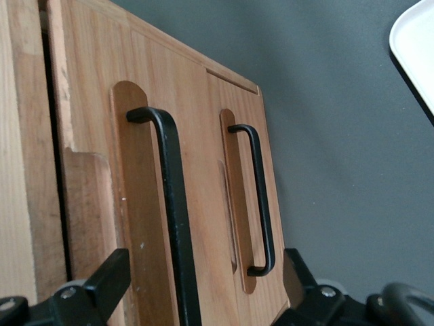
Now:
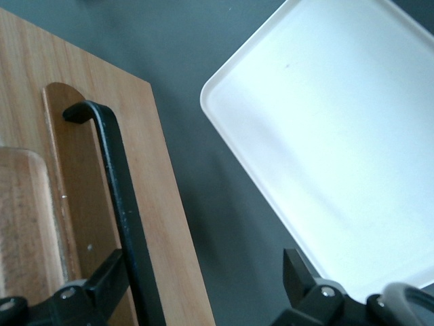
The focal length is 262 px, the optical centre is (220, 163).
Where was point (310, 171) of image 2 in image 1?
out of view
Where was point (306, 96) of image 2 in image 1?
out of view
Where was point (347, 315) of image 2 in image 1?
on the gripper
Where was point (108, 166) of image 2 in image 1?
moved
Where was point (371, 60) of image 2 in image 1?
out of view
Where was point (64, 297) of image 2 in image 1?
on the gripper
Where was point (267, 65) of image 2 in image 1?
out of view
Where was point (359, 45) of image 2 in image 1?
out of view
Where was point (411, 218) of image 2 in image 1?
out of view
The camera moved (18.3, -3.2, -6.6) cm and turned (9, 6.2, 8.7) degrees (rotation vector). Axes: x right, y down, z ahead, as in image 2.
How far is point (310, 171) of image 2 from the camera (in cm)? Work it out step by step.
In image 1: out of view, so can't triangulate
Depth ~ 35.7 cm
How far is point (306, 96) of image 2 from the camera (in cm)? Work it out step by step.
In image 1: out of view, so can't triangulate
Depth ~ 36.3 cm
